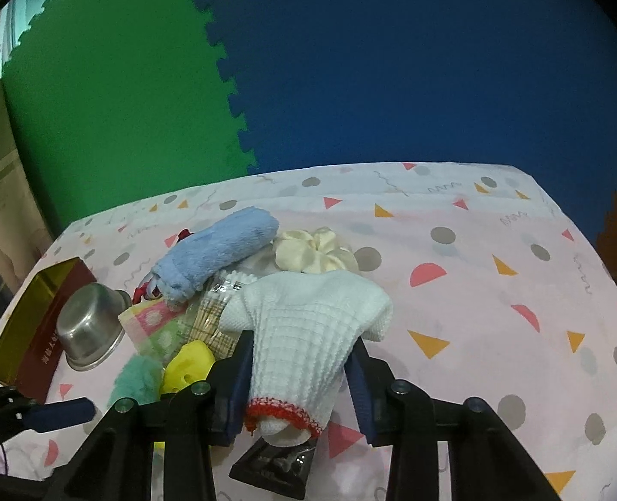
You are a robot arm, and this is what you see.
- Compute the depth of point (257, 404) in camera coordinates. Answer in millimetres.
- 78 millimetres
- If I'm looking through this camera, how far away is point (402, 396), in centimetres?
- 7.1 centimetres
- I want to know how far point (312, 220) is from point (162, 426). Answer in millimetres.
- 302 millimetres
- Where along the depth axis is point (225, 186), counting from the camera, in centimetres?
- 46.7 centimetres
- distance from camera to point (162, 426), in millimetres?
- 57 millimetres
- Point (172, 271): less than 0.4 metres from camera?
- yes
